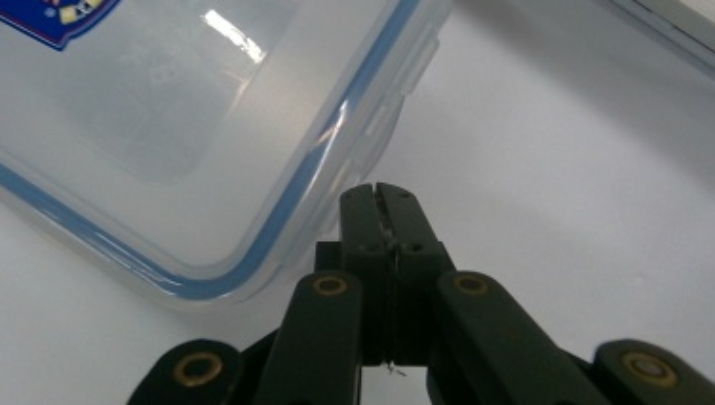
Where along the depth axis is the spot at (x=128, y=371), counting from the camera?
around 15.6 centimetres

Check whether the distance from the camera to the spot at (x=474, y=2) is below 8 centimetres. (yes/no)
no

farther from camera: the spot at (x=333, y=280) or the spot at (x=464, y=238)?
the spot at (x=464, y=238)

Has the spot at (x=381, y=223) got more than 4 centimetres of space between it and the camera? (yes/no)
yes

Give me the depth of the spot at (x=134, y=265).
around 15.3 centimetres

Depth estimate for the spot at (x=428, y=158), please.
around 16.8 centimetres

